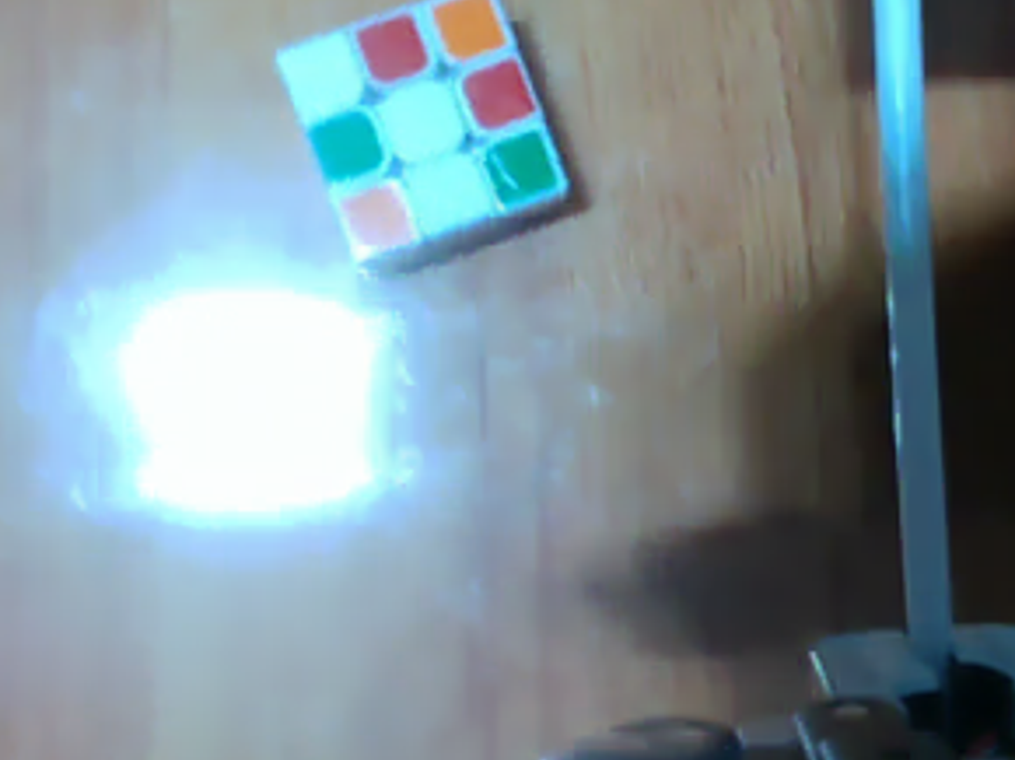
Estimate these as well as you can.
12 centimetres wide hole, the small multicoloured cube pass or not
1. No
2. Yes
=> 2.
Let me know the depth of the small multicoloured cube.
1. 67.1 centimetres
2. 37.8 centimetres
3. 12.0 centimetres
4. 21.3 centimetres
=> 2.
